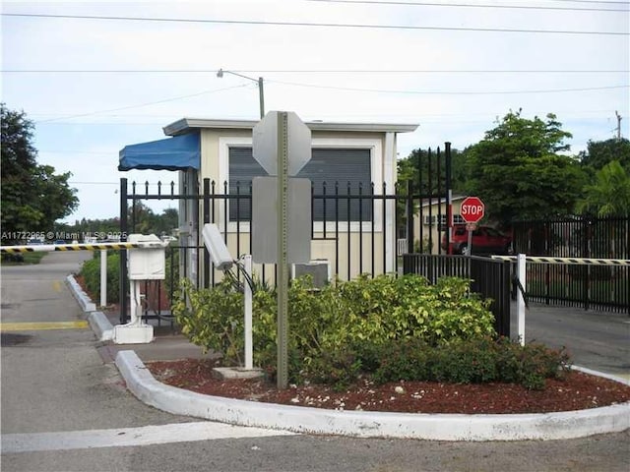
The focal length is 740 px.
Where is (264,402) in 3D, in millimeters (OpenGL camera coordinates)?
(-440, -1447, -6418)

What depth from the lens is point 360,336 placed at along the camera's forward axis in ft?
25.1

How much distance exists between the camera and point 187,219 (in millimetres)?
12438

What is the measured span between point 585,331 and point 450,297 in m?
6.24

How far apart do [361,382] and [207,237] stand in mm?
2232

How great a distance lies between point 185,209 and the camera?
495 inches

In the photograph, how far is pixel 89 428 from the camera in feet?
20.5

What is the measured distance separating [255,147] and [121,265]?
4.77 m

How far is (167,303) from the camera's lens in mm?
14539

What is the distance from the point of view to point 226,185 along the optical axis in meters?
10.4

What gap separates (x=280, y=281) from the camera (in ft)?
22.3

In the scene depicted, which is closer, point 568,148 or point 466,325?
point 466,325

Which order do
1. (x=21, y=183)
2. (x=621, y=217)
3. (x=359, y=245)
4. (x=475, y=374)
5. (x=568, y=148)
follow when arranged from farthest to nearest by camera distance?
1. (x=21, y=183)
2. (x=568, y=148)
3. (x=621, y=217)
4. (x=359, y=245)
5. (x=475, y=374)

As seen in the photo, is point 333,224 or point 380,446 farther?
point 333,224

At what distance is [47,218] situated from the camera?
4716 cm

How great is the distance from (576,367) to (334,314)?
2.81m

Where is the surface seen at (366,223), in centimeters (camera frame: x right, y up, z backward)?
(84, 20, -1204)

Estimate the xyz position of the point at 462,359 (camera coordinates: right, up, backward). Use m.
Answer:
(1.36, -1.14, -6.82)

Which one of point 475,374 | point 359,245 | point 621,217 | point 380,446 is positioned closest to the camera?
point 380,446

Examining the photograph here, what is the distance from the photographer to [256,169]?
39.3 feet

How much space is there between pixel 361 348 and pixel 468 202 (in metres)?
17.3

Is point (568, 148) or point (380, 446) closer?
point (380, 446)

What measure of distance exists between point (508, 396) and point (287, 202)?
8.55 feet
